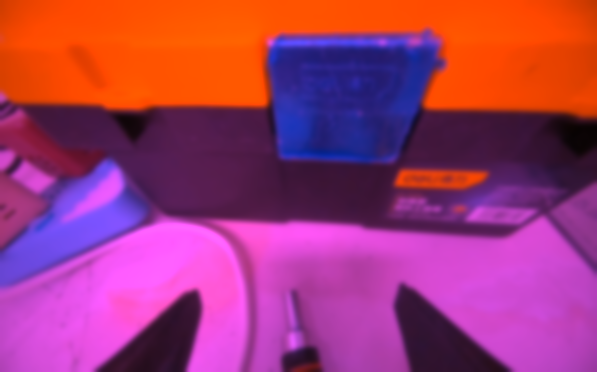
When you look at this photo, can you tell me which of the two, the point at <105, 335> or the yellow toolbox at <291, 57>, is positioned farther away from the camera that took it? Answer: The point at <105, 335>.
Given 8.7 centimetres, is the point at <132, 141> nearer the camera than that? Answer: Nope.
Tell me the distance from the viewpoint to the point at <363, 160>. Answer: About 11.4 centimetres.
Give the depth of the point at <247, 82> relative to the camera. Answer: About 9.0 centimetres.
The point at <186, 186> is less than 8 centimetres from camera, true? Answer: Nope.
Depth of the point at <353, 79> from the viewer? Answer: About 8.5 centimetres.
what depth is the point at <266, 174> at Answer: About 14.9 centimetres.
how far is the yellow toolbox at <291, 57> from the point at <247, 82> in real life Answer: About 2.1 centimetres.
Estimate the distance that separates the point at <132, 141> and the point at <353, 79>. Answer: About 12.7 centimetres.
